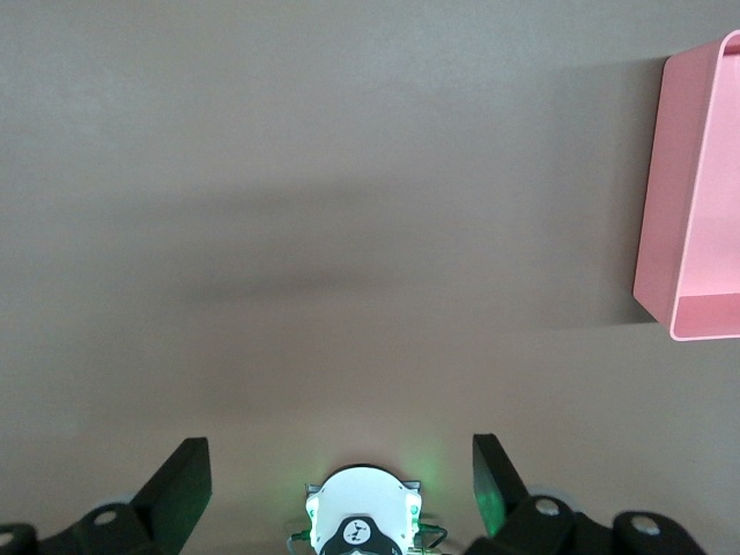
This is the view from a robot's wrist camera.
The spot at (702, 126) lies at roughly 17.5 inches from the camera.
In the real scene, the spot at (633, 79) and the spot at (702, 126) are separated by 4.1 inches, point to point.
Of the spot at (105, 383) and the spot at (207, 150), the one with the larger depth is the spot at (105, 383).
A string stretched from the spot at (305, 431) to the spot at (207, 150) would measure 16.9 inches.
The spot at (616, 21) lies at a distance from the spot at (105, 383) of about 32.2 inches.
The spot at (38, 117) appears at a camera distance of 20.9 inches.
